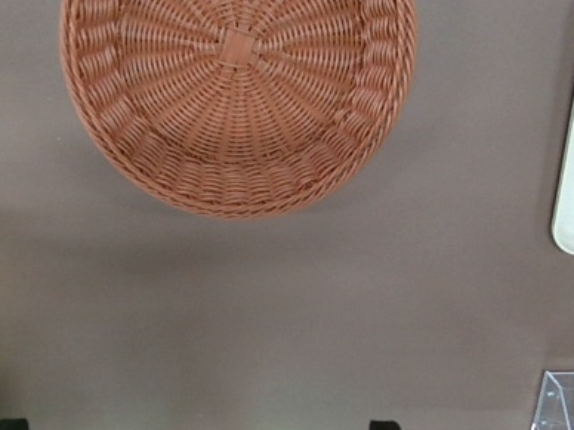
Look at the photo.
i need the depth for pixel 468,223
0.603 metres

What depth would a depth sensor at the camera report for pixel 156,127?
0.537 metres

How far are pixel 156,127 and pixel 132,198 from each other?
0.082 metres

